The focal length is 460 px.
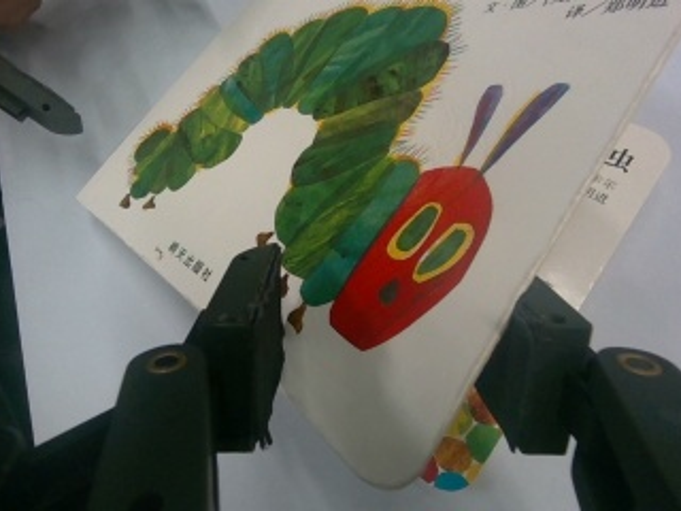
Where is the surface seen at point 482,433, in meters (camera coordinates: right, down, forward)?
(0.040, 0.050, 0.131)

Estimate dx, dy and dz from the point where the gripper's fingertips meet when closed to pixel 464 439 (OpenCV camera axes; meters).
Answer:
(0.029, 0.046, 0.019)

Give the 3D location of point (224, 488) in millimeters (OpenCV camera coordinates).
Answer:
(-35, 71, 140)

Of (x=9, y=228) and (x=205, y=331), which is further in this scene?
(x=9, y=228)

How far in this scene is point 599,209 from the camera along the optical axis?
0.149 metres

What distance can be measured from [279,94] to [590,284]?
0.384ft

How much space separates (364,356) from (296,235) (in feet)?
0.133

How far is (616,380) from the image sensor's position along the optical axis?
0.064 meters

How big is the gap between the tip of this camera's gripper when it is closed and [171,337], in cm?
8.8

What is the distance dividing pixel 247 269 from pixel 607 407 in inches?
2.50

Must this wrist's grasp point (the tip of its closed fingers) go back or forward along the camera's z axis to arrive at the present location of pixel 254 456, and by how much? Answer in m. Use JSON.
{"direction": "forward", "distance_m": 0.029}

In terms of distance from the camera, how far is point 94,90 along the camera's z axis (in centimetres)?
23.0

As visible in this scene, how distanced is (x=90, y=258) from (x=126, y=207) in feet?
0.095

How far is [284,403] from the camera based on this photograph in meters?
0.147

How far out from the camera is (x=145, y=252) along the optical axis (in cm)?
16.5

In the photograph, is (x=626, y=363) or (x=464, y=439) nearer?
(x=626, y=363)

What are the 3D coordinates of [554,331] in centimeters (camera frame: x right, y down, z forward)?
(3.3, 1.2, 7.1)

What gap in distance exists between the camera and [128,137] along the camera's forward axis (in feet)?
0.644

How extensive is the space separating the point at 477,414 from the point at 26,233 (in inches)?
7.86

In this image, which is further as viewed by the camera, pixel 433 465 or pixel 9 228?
pixel 9 228

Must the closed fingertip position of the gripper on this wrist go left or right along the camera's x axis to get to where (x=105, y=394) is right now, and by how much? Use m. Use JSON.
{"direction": "left", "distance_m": 0.090}

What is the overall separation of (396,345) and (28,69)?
274 millimetres

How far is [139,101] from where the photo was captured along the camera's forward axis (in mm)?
218

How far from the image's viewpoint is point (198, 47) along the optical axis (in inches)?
8.79

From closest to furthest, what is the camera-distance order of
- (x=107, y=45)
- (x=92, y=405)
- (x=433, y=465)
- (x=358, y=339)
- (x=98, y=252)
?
(x=358, y=339) → (x=433, y=465) → (x=92, y=405) → (x=98, y=252) → (x=107, y=45)

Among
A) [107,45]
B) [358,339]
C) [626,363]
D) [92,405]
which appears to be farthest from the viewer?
[107,45]

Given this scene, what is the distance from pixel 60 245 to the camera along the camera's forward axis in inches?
7.63
